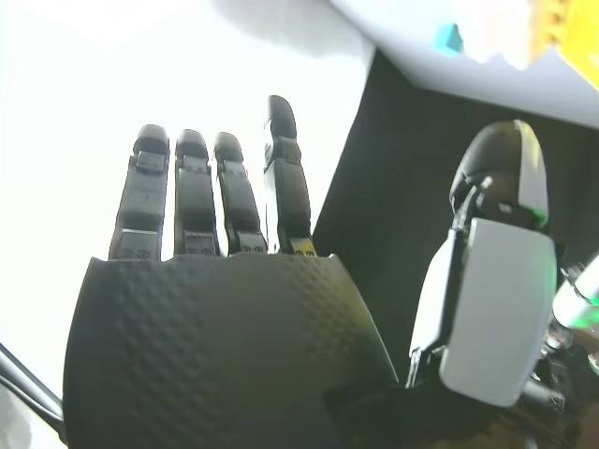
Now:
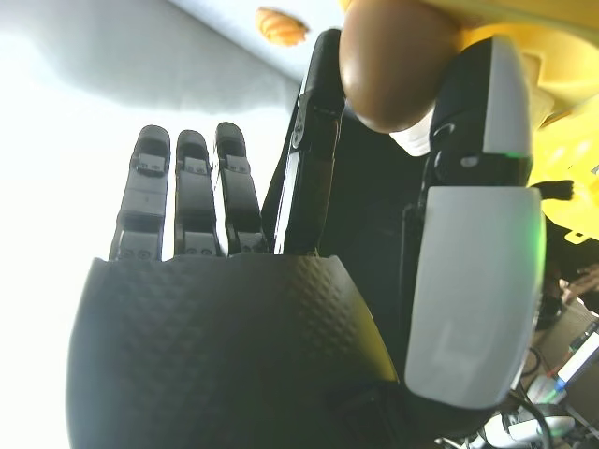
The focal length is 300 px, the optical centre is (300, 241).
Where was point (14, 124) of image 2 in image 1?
[170, 31]
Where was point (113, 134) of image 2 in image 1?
[230, 55]
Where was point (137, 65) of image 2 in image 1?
[253, 1]
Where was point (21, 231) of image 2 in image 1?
[160, 119]
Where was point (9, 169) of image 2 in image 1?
[162, 66]
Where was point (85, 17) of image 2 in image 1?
out of view
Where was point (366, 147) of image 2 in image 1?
[432, 115]
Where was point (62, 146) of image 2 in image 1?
[196, 56]
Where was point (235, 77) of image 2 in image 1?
[321, 26]
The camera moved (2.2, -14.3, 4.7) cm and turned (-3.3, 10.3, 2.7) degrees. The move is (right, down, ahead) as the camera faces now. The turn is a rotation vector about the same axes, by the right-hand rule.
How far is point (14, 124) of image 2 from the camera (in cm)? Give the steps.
Same point in image 1: (170, 31)
Lens distortion: too large to triangulate
Estimated depth: about 21.8 cm
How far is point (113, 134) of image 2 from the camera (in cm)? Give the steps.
Same point in image 1: (230, 55)
Lens distortion: too large to triangulate
Estimated depth: about 28.6 cm
